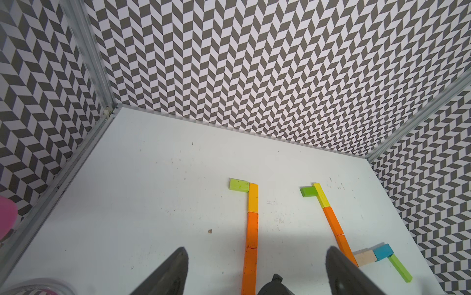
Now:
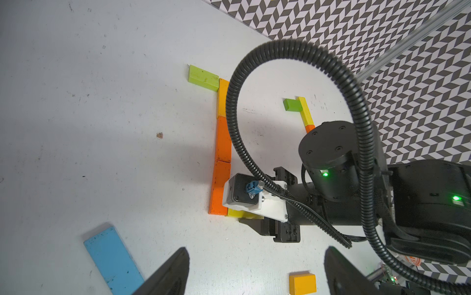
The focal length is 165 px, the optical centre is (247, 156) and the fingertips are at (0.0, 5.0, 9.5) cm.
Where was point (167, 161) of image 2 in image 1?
[213, 250]
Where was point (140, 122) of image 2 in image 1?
[199, 223]
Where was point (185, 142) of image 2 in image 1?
[225, 234]
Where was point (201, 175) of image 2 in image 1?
[235, 260]
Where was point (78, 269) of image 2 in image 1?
out of view
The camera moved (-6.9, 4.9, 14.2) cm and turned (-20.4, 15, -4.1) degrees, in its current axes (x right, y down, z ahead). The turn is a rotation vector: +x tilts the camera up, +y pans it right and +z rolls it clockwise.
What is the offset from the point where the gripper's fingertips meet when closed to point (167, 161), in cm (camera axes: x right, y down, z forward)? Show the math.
Same point in image 1: (213, 250)
Lens distortion: small, but non-square pixels can throw off triangulation
Estimated depth ≈ 27.0 cm
Right of the camera = (x - centre x) · depth / focal length = (167 - 247) · 27.0 / 165 = -13.1 cm
Down from the camera = (y - centre y) · depth / focal length = (161 - 156) · 27.0 / 165 = 0.8 cm
Offset = (right, down, depth) - fingertips = (-13.1, 0.8, 27.0) - (0.0, 5.0, 9.5) = (-13.1, -4.2, 17.5) cm
Would closing now pinch that exact spot? no
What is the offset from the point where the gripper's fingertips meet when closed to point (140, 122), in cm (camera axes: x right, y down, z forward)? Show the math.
Same point in image 1: (199, 223)
Lens distortion: small, but non-square pixels can throw off triangulation
Estimated depth ≈ 26.6 cm
Right of the camera ≈ -17.5 cm
Down from the camera ≈ -5.2 cm
Offset = (right, down, depth) - fingertips = (-17.5, -5.2, 26.6) - (0.0, 5.0, 9.5) = (-17.5, -10.2, 17.1) cm
Would closing now pinch that exact spot? no
